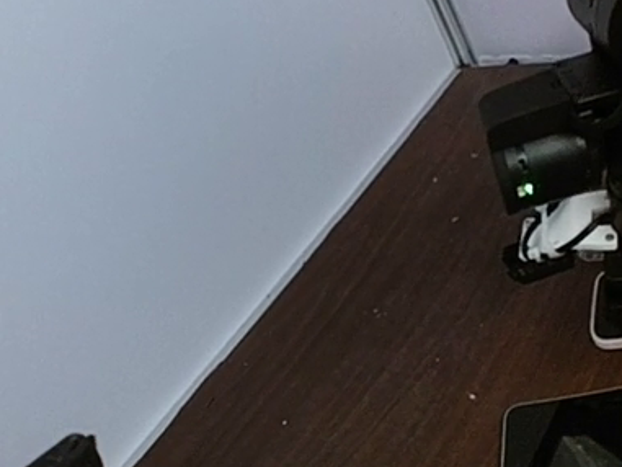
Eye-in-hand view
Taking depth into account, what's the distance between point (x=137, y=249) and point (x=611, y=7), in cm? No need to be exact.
Approximately 49 cm
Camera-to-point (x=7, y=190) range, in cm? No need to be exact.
Approximately 47 cm
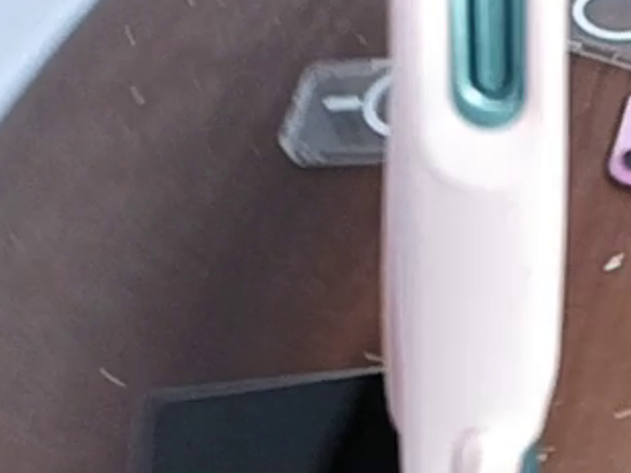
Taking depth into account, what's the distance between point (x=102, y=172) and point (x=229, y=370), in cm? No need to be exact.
Approximately 20 cm
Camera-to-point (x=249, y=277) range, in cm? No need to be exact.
Approximately 37 cm
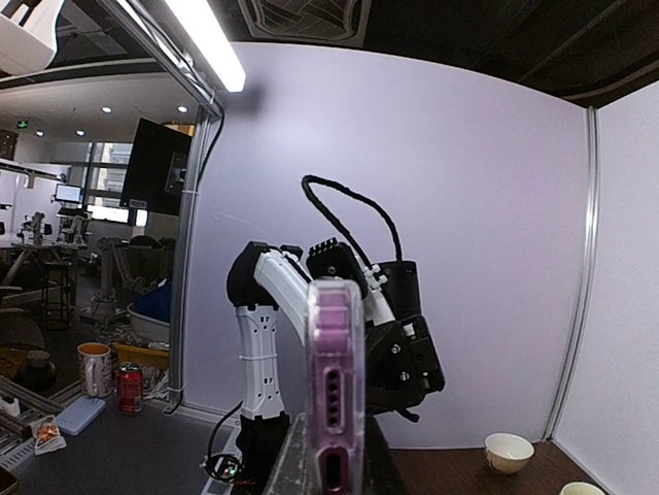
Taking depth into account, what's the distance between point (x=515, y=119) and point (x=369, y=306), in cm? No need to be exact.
Approximately 74 cm
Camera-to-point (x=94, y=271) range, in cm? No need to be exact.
Approximately 333 cm
